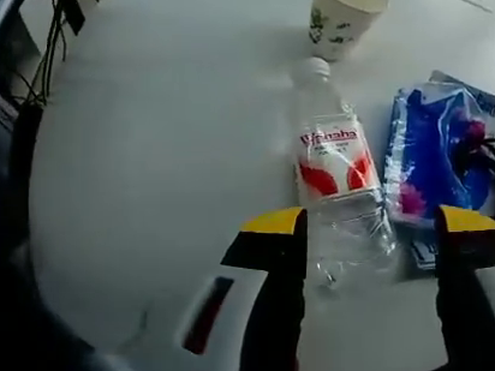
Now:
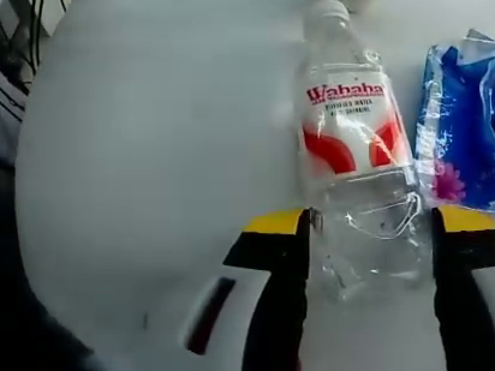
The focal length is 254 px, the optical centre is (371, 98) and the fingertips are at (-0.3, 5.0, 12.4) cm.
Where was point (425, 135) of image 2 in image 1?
[392, 163]
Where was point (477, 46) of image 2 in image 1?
[438, 87]
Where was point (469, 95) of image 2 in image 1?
[430, 129]
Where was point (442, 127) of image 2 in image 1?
[406, 157]
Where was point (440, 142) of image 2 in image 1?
[404, 169]
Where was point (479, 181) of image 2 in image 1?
[438, 199]
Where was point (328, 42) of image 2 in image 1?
[314, 96]
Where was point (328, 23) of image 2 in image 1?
[313, 79]
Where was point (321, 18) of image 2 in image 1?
[307, 75]
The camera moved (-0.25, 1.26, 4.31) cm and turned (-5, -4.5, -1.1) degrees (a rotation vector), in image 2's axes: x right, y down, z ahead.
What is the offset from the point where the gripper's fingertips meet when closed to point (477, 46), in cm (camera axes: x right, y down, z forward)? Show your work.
In image 1: (438, 87)
Lens distortion: too large to triangulate
Depth by eye ≈ 19.4 cm
Right of the camera ≈ 8.8 cm
Down from the camera ≈ -4.4 cm
Offset = (right, down, depth) - fingertips = (8.8, -4.4, 19.4) - (-0.3, 5.0, 12.4) = (9.1, -9.4, 7.0) cm
Between the fingers? no
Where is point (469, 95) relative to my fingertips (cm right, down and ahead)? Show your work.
In image 1: (430, 129)
Lens distortion: too large to triangulate
Depth by eye ≈ 18.2 cm
Right of the camera ≈ 7.4 cm
Down from the camera ≈ -0.3 cm
Offset = (right, down, depth) - fingertips = (7.4, -0.3, 18.2) - (-0.3, 5.0, 12.4) = (7.7, -5.3, 5.8) cm
Between the fingers? no
